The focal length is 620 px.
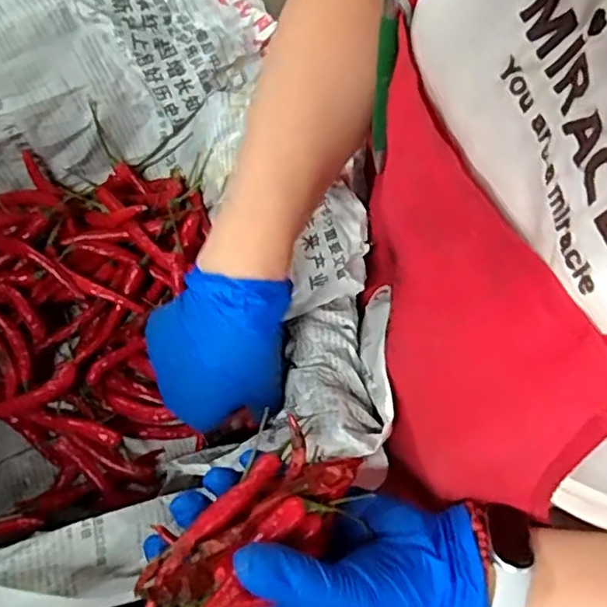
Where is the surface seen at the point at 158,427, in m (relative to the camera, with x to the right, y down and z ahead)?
(-0.106, 0.091, 0.455)

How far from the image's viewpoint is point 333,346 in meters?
0.393

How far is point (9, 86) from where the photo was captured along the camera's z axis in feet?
1.408

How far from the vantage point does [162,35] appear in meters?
0.460

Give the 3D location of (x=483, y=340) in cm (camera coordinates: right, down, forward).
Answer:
(7.4, 1.5, 25.4)

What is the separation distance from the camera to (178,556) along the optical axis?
0.897 feet

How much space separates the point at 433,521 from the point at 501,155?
0.593 feet

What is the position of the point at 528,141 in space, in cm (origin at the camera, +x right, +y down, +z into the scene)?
(8.1, -5.8, 22.5)

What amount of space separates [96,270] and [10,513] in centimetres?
17.9

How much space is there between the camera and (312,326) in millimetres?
400

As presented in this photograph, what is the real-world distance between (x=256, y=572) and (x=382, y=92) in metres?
0.237

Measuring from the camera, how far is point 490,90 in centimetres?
23.3

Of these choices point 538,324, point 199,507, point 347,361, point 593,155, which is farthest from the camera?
point 347,361

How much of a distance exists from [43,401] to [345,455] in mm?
221

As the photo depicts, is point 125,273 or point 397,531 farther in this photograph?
point 125,273

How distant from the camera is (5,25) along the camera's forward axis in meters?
0.417

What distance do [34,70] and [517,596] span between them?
0.436 m

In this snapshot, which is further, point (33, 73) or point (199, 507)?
point (33, 73)

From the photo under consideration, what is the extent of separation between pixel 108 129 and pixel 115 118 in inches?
0.41

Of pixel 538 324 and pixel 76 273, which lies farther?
pixel 76 273

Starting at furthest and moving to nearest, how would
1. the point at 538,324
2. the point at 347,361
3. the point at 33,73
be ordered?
1. the point at 33,73
2. the point at 347,361
3. the point at 538,324

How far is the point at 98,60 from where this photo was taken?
1.470 ft

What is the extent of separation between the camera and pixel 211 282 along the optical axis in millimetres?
336
